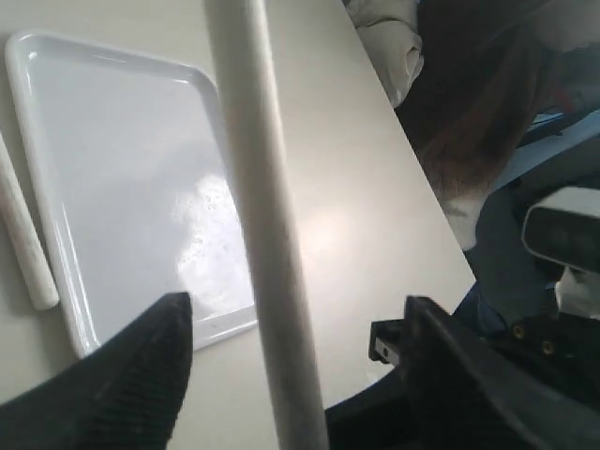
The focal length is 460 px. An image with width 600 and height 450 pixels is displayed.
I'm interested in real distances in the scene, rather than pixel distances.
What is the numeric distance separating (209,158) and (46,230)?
6.59 inches

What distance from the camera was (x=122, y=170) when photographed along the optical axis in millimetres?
362

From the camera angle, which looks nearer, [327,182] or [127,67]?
[127,67]

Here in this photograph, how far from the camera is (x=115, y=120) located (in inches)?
14.78

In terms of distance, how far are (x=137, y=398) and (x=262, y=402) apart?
321 mm

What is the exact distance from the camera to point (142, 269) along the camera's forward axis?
34.2cm

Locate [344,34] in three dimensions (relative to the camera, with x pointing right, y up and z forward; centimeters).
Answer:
(7.6, 28.2, 76.8)

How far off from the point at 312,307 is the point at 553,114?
1.71m

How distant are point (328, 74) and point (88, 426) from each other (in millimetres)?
654

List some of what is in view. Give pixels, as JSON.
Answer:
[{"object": "dark brown mass", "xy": [478, 94]}]

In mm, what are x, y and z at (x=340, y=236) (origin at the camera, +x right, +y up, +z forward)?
(50, -39, 544)

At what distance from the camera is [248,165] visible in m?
0.10

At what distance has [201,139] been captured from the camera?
1.431 ft

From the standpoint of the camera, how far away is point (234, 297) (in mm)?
395

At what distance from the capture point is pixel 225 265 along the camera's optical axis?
0.40m

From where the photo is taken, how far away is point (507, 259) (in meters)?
3.07

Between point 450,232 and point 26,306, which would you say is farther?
point 450,232

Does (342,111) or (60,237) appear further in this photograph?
(342,111)
